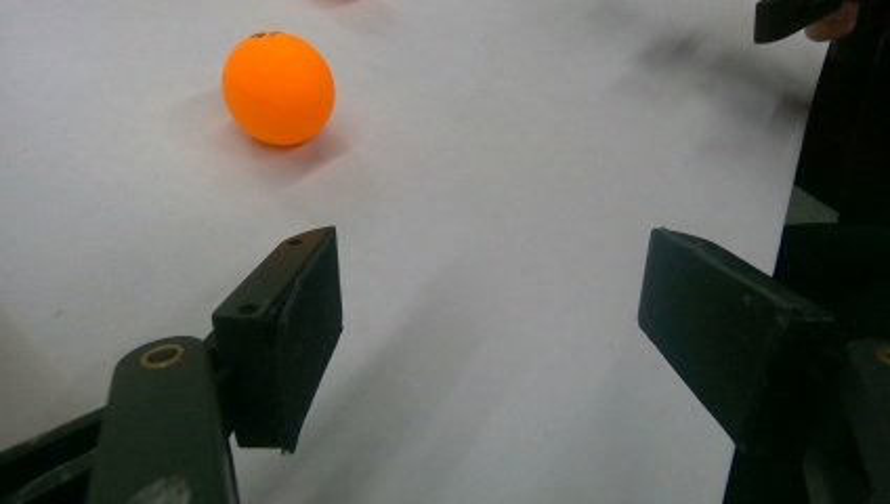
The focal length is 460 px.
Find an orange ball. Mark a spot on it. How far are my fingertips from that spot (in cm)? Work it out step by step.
Where the fingertips would meet: at (486, 278), depth ≈ 11.2 cm
Orange ball: at (276, 72), depth ≈ 15.4 cm
Forward = object depth - fingertip depth = 15.4 - 11.2 = 4.2 cm
Right of the fingertips ≈ -6.8 cm
Down from the fingertips ≈ -6.8 cm
Straight-line distance = sqrt(forward^2 + right^2 + down^2) = sqrt(4.2^2 + (-6.8)^2 + (-6.8)^2) = 10.5 cm
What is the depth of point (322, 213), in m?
0.168
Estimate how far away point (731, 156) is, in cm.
26.3
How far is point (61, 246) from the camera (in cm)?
13.7
